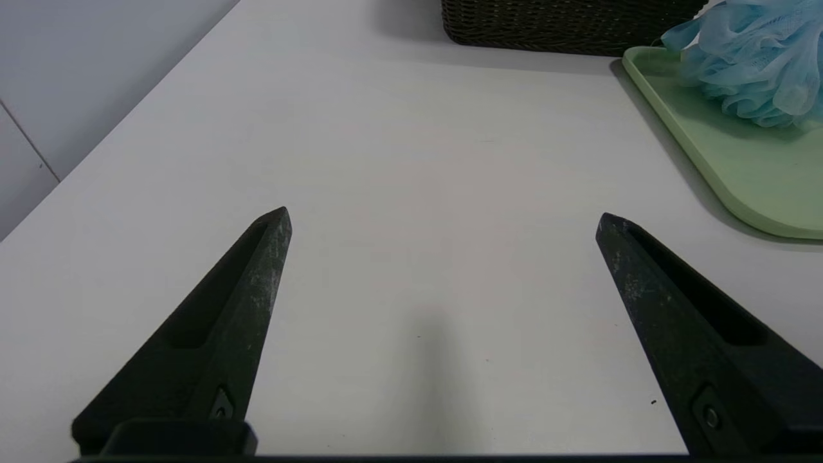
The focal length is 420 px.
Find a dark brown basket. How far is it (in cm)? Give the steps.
Position in the image: (567, 26)
Edge pixels: (444, 27), (670, 27)
Apparent span = 670 − 444 = 226 px
Real span ≈ 22.2 cm
Distance = focal length × real span ÷ apparent span = 420 × 22.2 ÷ 226 = 41.3 cm
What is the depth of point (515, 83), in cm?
38.1
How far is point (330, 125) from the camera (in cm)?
31.8
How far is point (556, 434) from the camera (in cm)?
16.7
